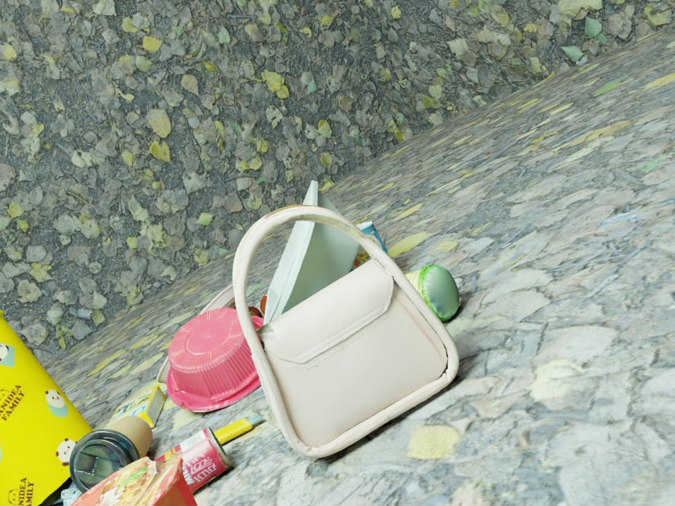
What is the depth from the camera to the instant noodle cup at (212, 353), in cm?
100.5
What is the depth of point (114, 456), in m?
0.83
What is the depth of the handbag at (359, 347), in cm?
64.5
